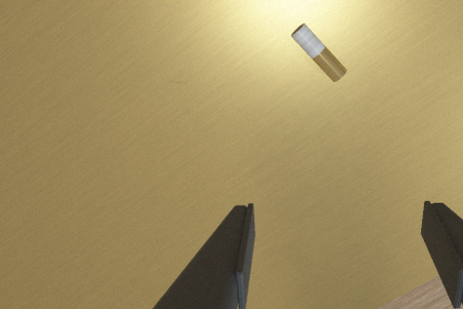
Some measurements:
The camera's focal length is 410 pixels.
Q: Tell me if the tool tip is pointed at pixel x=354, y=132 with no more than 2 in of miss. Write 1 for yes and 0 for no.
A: 0
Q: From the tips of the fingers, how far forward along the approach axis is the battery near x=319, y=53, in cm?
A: Looking down the gripper's axis, the fingertips are behind the battery near x=319, y=53 by 21.7 cm.
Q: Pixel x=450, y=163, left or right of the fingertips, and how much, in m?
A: For the fingers to line up with pixel x=450, y=163, the hand should shift 0.127 m right.
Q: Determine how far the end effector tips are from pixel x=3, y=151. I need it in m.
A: Straight-line range from the fingertips to pixel x=3, y=151: 0.353 m.
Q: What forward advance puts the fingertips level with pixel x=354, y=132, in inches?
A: Only counting the approach direction, pixel x=354, y=132 is forward of the fingertip plane by 9.1 in.
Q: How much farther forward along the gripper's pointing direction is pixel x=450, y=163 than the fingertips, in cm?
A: Along the tool axis, pixel x=450, y=163 sits beyond the tool tip by 23.2 cm.
